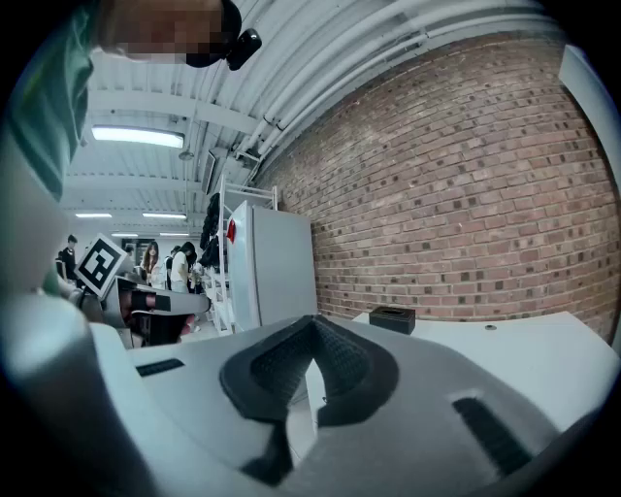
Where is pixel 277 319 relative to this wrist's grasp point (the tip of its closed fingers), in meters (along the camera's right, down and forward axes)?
(-0.218, 0.432, 0.774)

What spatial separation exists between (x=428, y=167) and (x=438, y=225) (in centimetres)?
32.3

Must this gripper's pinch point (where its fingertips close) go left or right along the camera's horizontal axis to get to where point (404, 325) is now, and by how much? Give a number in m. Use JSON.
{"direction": "right", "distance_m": 0.409}

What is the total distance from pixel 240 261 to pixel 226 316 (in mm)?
641

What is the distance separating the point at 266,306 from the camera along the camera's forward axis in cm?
84.2

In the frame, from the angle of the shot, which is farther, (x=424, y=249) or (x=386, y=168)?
(x=386, y=168)

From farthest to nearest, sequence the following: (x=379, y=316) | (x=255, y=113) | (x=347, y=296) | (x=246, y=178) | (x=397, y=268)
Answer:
1. (x=246, y=178)
2. (x=255, y=113)
3. (x=347, y=296)
4. (x=397, y=268)
5. (x=379, y=316)

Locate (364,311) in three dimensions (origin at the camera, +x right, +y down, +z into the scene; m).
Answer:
(0.352, 0.448, 0.920)

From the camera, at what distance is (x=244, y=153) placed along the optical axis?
64.30 inches

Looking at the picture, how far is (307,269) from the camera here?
1120 millimetres

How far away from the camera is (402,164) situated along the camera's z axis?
2.373 ft

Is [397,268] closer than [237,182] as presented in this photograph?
Yes

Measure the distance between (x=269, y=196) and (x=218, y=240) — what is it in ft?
2.502

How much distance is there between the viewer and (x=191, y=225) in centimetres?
374.7

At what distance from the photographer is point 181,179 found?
2.288 meters

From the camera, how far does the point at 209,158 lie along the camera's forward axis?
5.503ft

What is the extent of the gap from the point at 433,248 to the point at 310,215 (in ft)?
3.217

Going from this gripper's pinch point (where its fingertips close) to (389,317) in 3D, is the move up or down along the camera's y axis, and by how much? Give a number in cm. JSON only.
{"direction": "down", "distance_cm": 28.3}

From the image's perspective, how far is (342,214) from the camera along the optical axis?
1.055 m

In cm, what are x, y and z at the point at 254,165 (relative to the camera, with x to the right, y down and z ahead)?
(-84.7, -117.0, 191.5)

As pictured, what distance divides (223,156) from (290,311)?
222.9 centimetres

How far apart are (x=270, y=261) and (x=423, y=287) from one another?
906mm

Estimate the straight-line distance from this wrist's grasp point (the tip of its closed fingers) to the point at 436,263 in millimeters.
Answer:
821

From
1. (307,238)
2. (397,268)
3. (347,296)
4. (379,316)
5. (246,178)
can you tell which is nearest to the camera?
(379,316)

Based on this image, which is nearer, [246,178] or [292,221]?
[292,221]

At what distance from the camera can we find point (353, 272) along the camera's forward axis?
38.94 inches

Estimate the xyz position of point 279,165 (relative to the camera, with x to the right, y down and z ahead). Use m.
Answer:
(-0.416, -1.020, 1.717)
